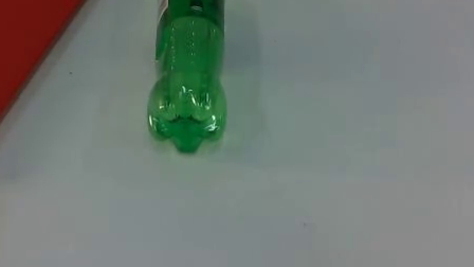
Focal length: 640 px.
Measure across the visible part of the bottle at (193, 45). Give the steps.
Real size ≈ 5.7 cm
Edges: (156, 45), (222, 45)
Size in the image = 222 − 156 = 66 px
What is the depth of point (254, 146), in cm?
50.6
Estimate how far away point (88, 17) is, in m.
0.62
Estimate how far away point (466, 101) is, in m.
0.53
